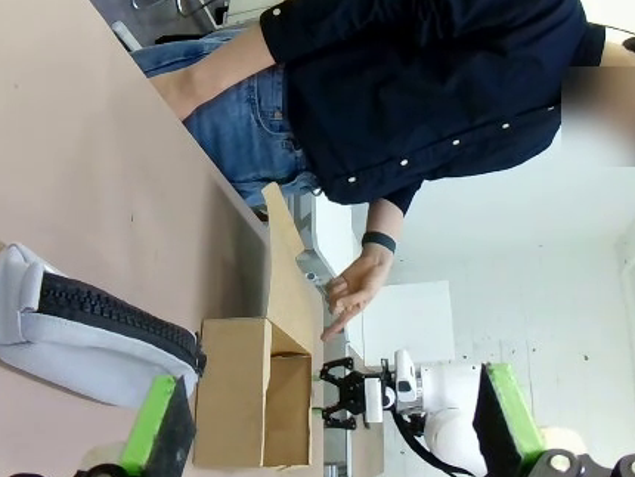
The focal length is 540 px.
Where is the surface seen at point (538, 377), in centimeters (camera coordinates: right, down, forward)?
(148.1, 93.5, 330.3)

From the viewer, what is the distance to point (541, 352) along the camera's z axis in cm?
334.0

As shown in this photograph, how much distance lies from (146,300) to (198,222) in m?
0.169

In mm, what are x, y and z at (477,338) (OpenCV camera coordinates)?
(1087, 683, 3478)

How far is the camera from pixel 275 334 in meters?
0.736

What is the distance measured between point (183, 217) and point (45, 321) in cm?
34.8

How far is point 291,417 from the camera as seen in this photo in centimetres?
81.6

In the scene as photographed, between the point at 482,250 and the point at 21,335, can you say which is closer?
the point at 21,335

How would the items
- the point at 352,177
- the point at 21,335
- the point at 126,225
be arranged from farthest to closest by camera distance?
the point at 352,177, the point at 126,225, the point at 21,335

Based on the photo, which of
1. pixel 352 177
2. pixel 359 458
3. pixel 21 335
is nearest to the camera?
pixel 21 335

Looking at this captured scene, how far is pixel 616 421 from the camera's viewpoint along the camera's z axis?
3061 millimetres

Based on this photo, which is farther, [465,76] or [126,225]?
[465,76]

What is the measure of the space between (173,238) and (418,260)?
325.3cm

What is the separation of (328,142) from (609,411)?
3.263 meters

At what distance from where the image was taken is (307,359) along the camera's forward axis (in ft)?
2.788

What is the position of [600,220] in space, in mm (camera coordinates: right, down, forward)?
(1802, -99, 3082)

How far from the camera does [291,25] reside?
738 millimetres

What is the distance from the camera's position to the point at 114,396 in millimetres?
407

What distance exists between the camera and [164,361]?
1.283 feet

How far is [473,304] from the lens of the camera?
354.9 cm

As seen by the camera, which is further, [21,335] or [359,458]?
[359,458]

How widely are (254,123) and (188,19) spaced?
228.6 centimetres

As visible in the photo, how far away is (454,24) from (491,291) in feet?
10.113
